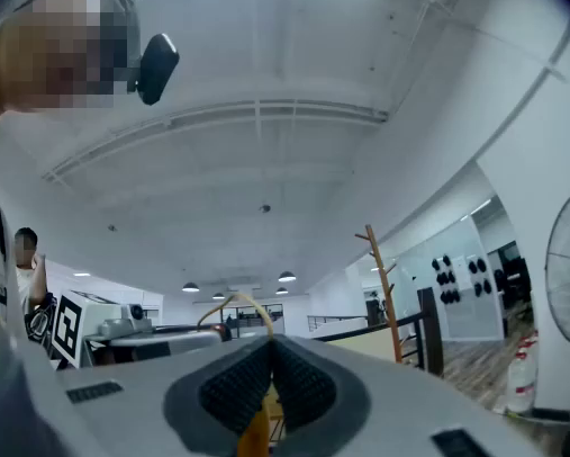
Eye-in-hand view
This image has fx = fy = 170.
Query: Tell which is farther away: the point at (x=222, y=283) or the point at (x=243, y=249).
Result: point at (x=222, y=283)
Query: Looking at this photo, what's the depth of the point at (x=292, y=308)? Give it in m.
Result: 6.64
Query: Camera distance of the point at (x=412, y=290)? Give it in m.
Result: 3.70
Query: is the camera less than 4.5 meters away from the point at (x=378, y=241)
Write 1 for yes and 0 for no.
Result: 1
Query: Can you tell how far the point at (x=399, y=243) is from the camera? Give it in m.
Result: 4.18
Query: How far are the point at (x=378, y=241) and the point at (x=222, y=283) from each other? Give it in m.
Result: 6.07
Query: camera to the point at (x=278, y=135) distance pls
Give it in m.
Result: 2.42
